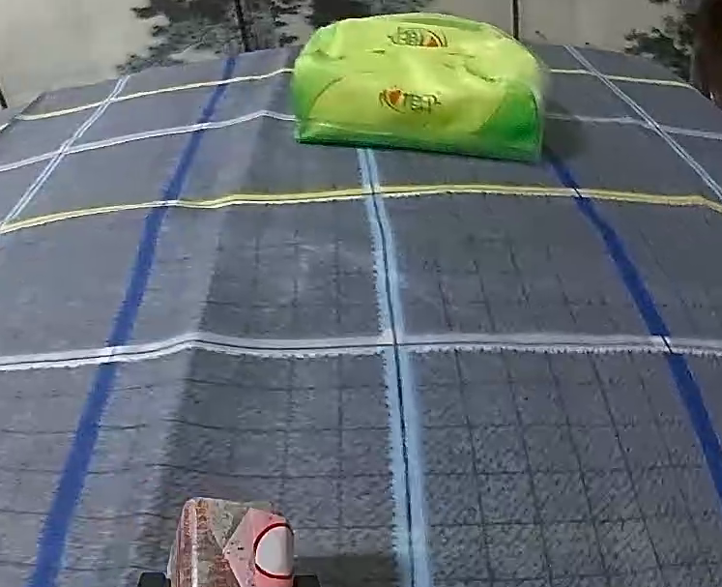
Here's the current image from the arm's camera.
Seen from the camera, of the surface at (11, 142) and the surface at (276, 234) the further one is the surface at (11, 142).
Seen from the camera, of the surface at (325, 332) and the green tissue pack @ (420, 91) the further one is the green tissue pack @ (420, 91).
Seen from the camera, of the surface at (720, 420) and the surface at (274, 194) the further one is the surface at (274, 194).
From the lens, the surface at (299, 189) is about 29.6 centimeters away.
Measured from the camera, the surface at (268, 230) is 26.6 centimeters away.
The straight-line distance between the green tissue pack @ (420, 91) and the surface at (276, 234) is 11.4 centimeters.
